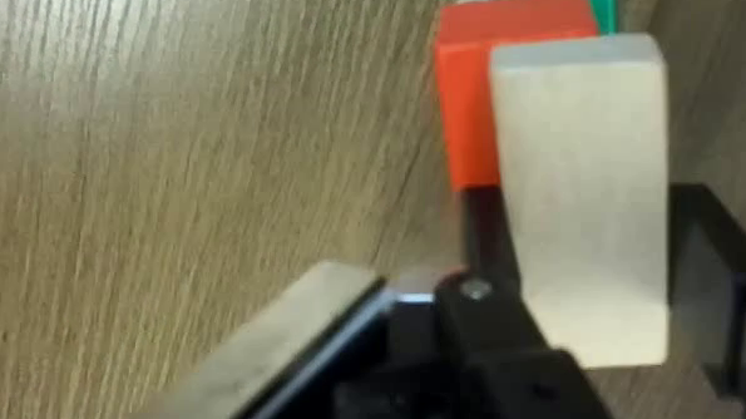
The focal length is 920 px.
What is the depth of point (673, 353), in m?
0.29
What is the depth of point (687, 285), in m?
0.16
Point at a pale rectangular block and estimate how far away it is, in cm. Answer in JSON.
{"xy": [582, 87], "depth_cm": 15.7}
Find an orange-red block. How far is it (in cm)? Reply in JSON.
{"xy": [525, 18], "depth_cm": 17.9}
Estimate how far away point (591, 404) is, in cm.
9.6
